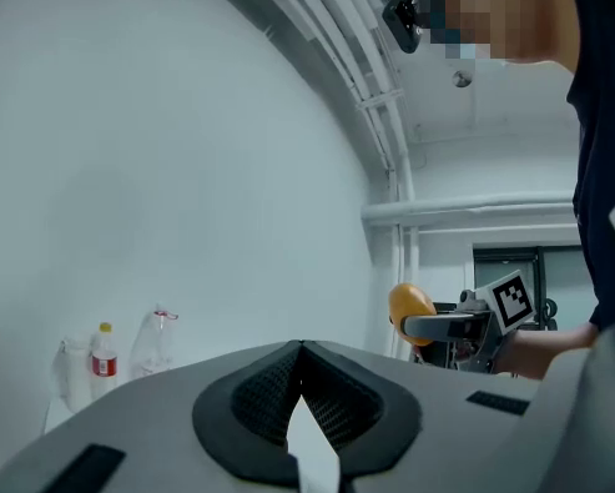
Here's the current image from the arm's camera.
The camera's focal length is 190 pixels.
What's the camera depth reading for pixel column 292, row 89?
approximately 1.08 m
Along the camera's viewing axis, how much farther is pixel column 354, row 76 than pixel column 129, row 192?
approximately 0.82 m
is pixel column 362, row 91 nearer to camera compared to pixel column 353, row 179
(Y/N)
Y
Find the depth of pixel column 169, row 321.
approximately 0.48 m
